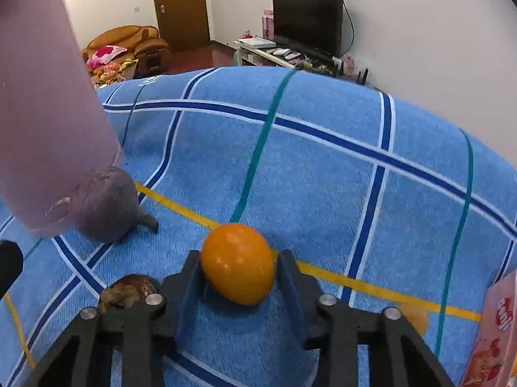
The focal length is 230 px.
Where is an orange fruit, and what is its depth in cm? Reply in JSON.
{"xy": [238, 263], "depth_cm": 9.7}
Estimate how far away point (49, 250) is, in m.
0.134
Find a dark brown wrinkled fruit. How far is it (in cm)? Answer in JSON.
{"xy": [131, 289], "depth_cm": 9.5}
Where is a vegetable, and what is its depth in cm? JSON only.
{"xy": [111, 203], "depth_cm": 11.7}
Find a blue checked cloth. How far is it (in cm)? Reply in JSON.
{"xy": [328, 173], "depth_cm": 13.0}
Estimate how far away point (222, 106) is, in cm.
15.7
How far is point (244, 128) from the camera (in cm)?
14.9
